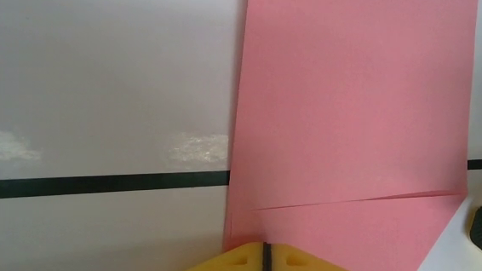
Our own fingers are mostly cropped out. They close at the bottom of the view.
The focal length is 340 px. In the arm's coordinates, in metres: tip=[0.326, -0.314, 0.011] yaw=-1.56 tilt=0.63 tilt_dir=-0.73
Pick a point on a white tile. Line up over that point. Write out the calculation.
White tile: at (75, 255)
Spot straight below the gripper: (263, 257)
Error right in the image: about -0.047 m
Error up in the image: about 0.008 m
Image right, in the arm's axes = (cos(yaw), sin(yaw)) = (cos(-1.56), sin(-1.56)) = (0.011, -1.000)
Image up, in the arm's axes = (-sin(yaw), cos(yaw)) = (1.000, 0.011)
Move = error right * image right + error up * image up = -0.047 * (0.011, -1.000) + 0.008 * (1.000, 0.011) = (0.007, 0.047) m
Target = tip + move = (0.326, -0.314) + (0.007, 0.047) = (0.333, -0.267) m
Distance to move = sqrt(0.007^2 + 0.047^2) = 0.048 m
Lined up to begin with (within 0.02 m)? 0.048 >= 0.02, so no
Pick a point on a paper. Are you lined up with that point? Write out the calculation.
Paper: at (358, 62)
Spot straight below the gripper: (263, 257)
Error right in the image: about 0.034 m
Error up in the image: about 0.059 m
Image right, in the arm's axes = (cos(yaw), sin(yaw)) = (cos(-1.56), sin(-1.56)) = (0.011, -1.000)
Image up, in the arm's axes = (-sin(yaw), cos(yaw)) = (1.000, 0.011)
Move = error right * image right + error up * image up = 0.034 * (0.011, -1.000) + 0.059 * (1.000, 0.011) = (0.059, -0.033) m
Target = tip + move = (0.326, -0.314) + (0.059, -0.033) = (0.385, -0.347) m
Distance to move = sqrt(0.059^2 + (-0.033)^2) = 0.068 m
Lined up (within 0.02 m)? 0.068 >= 0.02, so no
